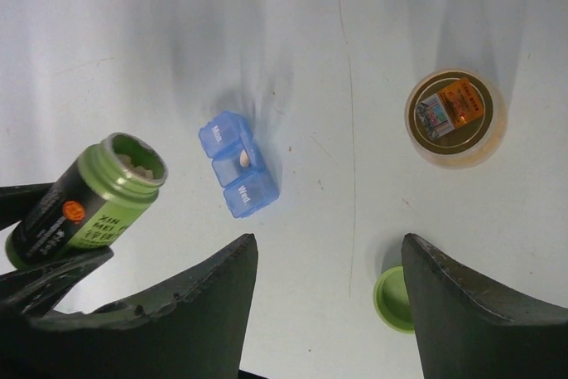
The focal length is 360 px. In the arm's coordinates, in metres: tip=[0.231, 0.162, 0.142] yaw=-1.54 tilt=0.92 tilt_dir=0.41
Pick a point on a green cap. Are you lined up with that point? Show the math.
Green cap: at (392, 307)
Spot straight below the gripper: (406, 215)
Error right in the picture ≈ -0.009 m
Error up in the picture ≈ -0.070 m
Picture right, in the arm's axes = (cos(yaw), sin(yaw)) = (cos(-1.54), sin(-1.54)) = (0.031, -1.000)
Picture up, in the arm's axes = (-sin(yaw), cos(yaw)) = (1.000, 0.031)
Move = error right * picture right + error up * picture up = -0.009 * (0.031, -1.000) + (-0.070) * (1.000, 0.031) = (-0.070, 0.007) m
Goal = tip + move = (0.231, 0.162) + (-0.070, 0.007) = (0.161, 0.169) m
Length of the move = sqrt((-0.070)^2 + 0.007^2) = 0.070 m
Lined up (within 0.02 m)? 0.070 >= 0.02, so no
